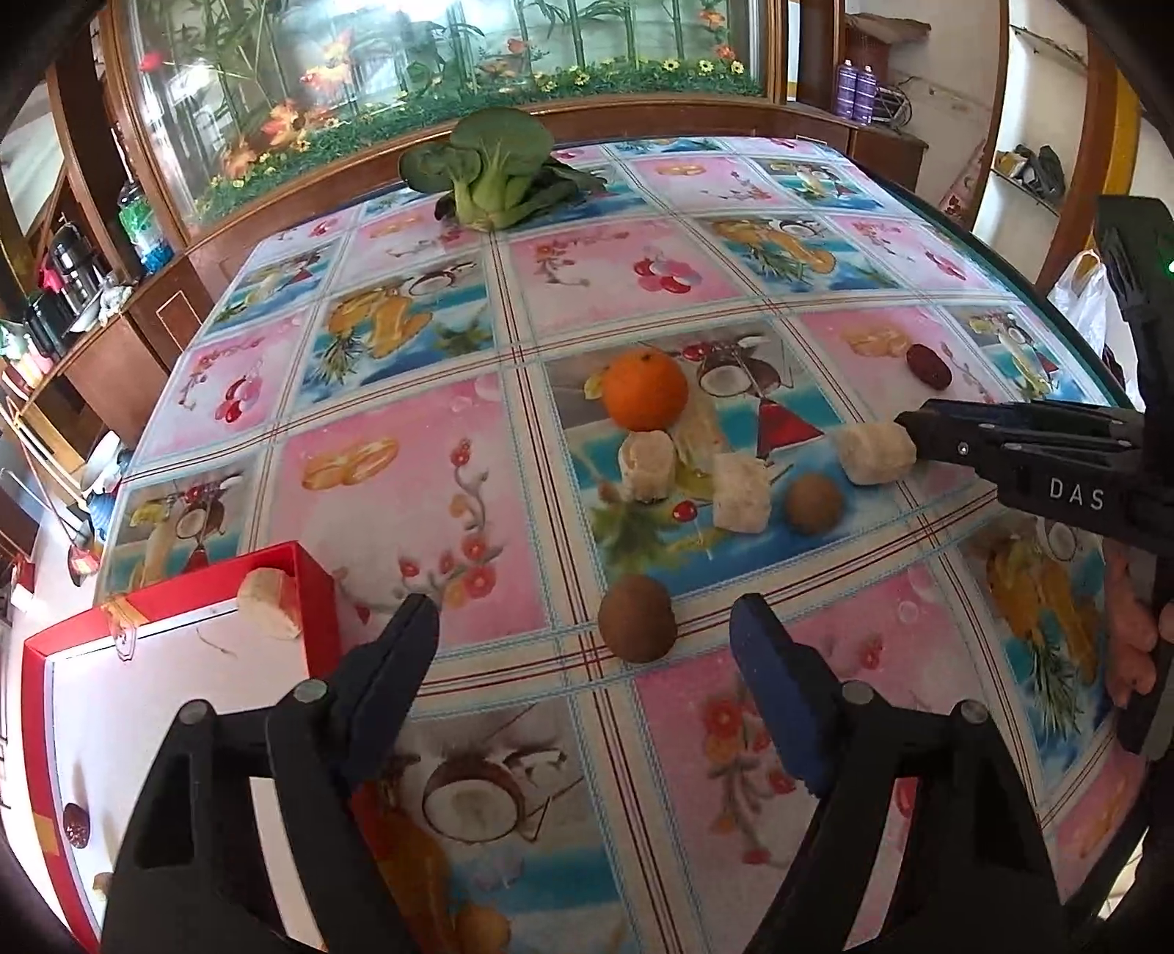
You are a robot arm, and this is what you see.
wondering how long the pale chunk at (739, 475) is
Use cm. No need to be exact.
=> 3
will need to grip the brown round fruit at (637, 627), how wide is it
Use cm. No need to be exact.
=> 2
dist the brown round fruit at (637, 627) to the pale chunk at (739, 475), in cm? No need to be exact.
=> 6
